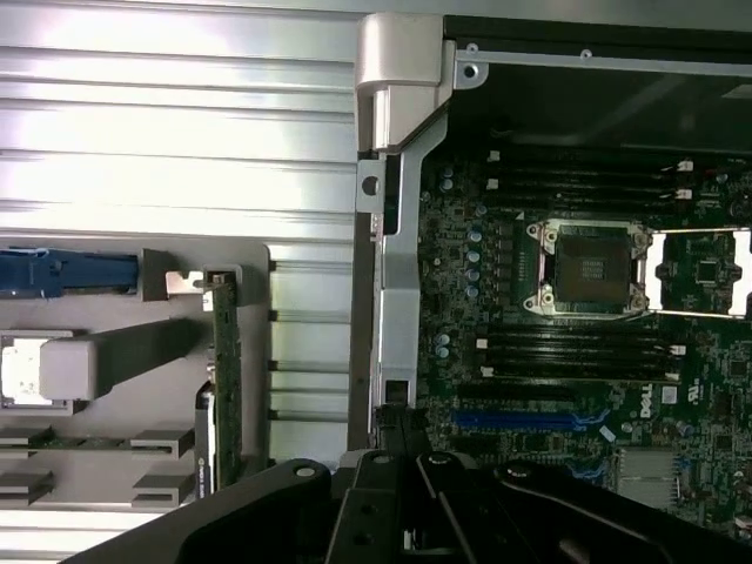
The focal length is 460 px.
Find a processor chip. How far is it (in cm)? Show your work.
Position in the image: (593, 264)
Edges: (555, 269), (630, 269)
Size in pixels = 630 - 555 = 75 px
True size ~ 5.8 cm
Depth = focal length * true size / size in pixels = 460 * 5.8 / 75 = 35.6 cm
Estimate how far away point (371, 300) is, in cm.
35.0
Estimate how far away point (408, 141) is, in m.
0.209
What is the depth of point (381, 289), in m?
0.200
